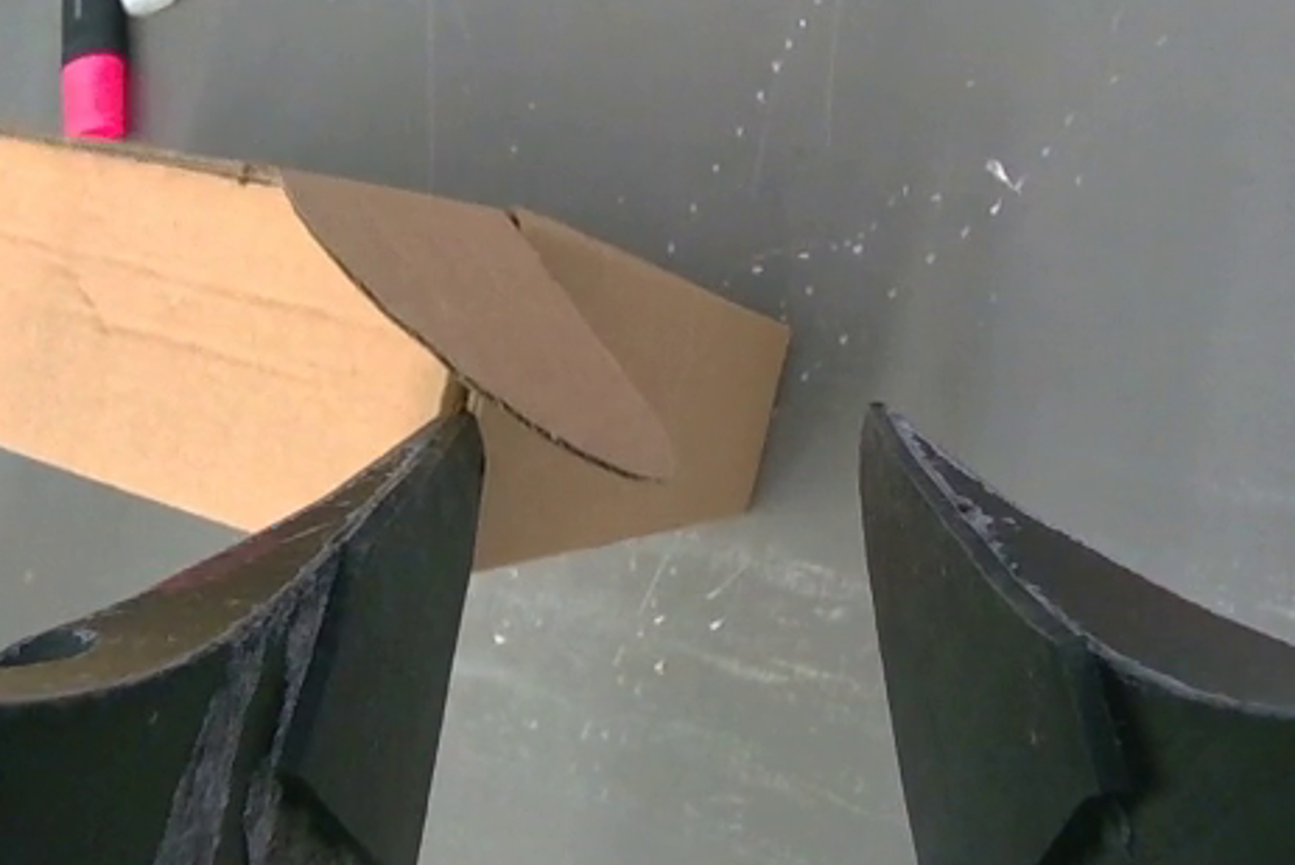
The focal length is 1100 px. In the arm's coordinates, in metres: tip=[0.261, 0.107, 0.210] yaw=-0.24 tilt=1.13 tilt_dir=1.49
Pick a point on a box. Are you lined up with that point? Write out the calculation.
Box: pixel (202, 334)
Spot straight below the gripper: (882, 497)
Offset right in the picture: about -0.094 m
Offset up in the picture: about 0.022 m
Picture right, in the arm's axes = (cos(yaw), sin(yaw)) = (cos(-0.24), sin(-0.24)) = (0.971, -0.238)
Picture up, in the arm's axes = (-sin(yaw), cos(yaw)) = (0.238, 0.971)
Move = offset right * picture right + offset up * picture up = -0.094 * (0.971, -0.238) + 0.022 * (0.238, 0.971) = (-0.086, 0.044) m
New position = tip + move = (0.261, 0.107) + (-0.086, 0.044) = (0.175, 0.151) m
Length of the move = sqrt((-0.086)^2 + 0.044^2) = 0.097 m
Lined up (within 0.02 m)? 0.097 >= 0.02, so no
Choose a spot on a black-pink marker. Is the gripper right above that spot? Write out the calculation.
Black-pink marker: pixel (96, 32)
Spot straight below the gripper: (882, 497)
Offset right in the picture: about -0.310 m
Offset up in the picture: about 0.190 m
Picture right, in the arm's axes = (cos(yaw), sin(yaw)) = (cos(-0.24), sin(-0.24)) = (0.971, -0.238)
Picture up, in the arm's axes = (-sin(yaw), cos(yaw)) = (0.238, 0.971)
Move = offset right * picture right + offset up * picture up = -0.310 * (0.971, -0.238) + 0.190 * (0.238, 0.971) = (-0.256, 0.258) m
New position = tip + move = (0.261, 0.107) + (-0.256, 0.258) = (0.005, 0.365) m
Length of the move = sqrt((-0.256)^2 + 0.258^2) = 0.363 m
Lined up (within 0.02 m)? 0.363 >= 0.02, so no
